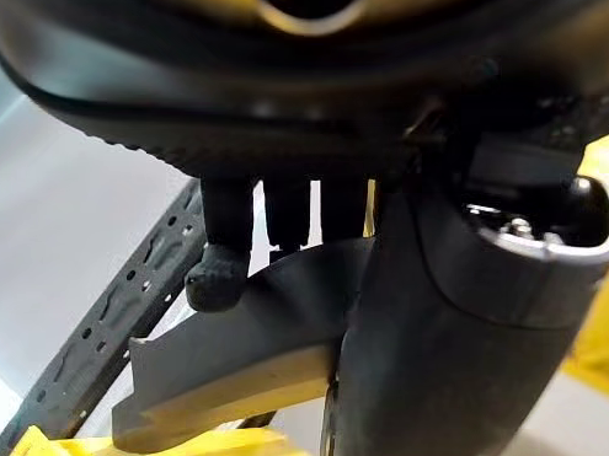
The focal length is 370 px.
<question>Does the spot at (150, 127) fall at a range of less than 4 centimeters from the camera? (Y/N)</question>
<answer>N.</answer>
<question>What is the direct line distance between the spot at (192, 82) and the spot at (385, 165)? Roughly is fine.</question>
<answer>~4 centimeters.</answer>
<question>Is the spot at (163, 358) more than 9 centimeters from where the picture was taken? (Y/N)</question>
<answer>Y.</answer>
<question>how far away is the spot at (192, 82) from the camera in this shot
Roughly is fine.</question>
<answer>~6 centimeters.</answer>
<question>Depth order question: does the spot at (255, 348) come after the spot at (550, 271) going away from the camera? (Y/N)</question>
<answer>Y.</answer>
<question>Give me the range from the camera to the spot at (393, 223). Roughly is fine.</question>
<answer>~7 centimeters.</answer>
